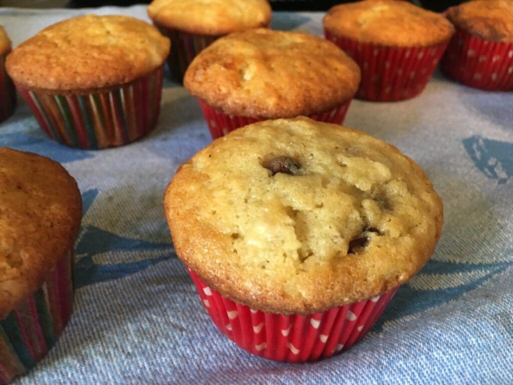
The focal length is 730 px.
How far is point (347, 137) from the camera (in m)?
0.222
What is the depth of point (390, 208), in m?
0.198
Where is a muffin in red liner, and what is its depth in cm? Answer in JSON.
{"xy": [299, 232], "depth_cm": 18.8}
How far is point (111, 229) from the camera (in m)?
0.243
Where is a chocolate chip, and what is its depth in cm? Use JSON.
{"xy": [283, 166], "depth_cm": 20.6}
